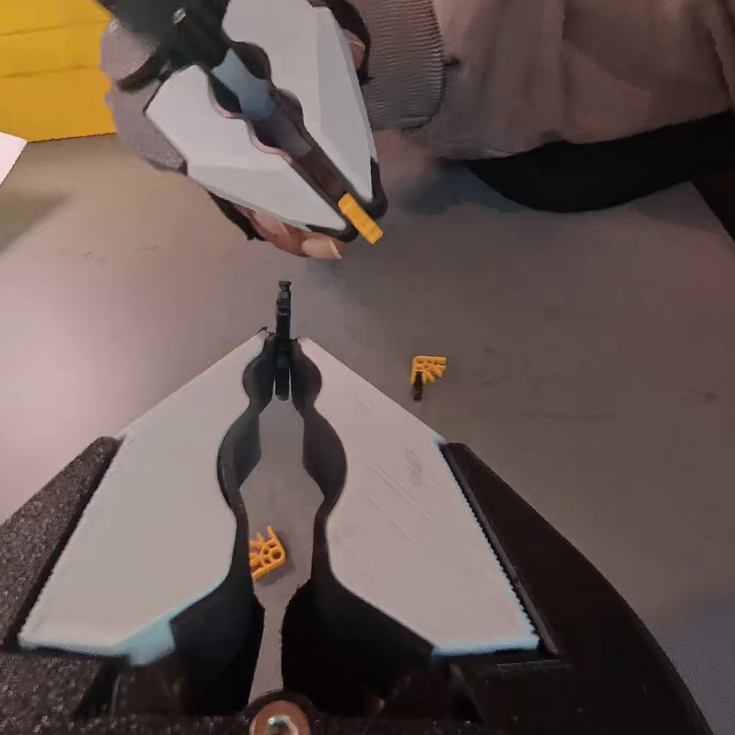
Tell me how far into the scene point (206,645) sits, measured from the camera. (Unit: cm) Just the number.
6.5
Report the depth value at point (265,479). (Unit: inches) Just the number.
8.4
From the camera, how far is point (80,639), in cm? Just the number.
5.8
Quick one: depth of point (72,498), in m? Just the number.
0.077
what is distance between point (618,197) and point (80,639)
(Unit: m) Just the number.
0.337
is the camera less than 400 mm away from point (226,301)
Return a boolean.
true
